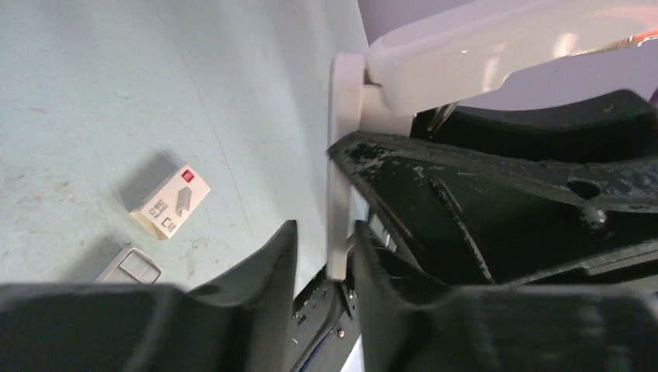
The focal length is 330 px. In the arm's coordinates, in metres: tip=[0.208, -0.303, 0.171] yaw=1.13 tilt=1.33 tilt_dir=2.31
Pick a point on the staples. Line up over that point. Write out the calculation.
Staples: pixel (172, 202)
Going straight down, the gripper lands at: (325, 226)
Gap right in the image ≈ 0.016 m (measured parallel to the ground, though from here the point appears left of the landing spot)
Gap up in the image ≈ 0.030 m
Image right, in the arm's axes = (cos(yaw), sin(yaw)) = (cos(1.13), sin(1.13)) = (0.427, 0.904)
Image up, in the arm's axes = (-sin(yaw), cos(yaw)) = (-0.904, 0.427)
Move = gap right × image right + gap up × image up = 0.016 × (0.427, 0.904) + 0.030 × (-0.904, 0.427) = (-0.020, 0.027) m
Target = tip + move = (0.208, -0.303) + (-0.020, 0.027) = (0.188, -0.276) m
Distance to move = √((-0.020)² + 0.027²) = 0.034 m
Lined up already (within 0.02 m)? 0.034 ≥ 0.02, so no
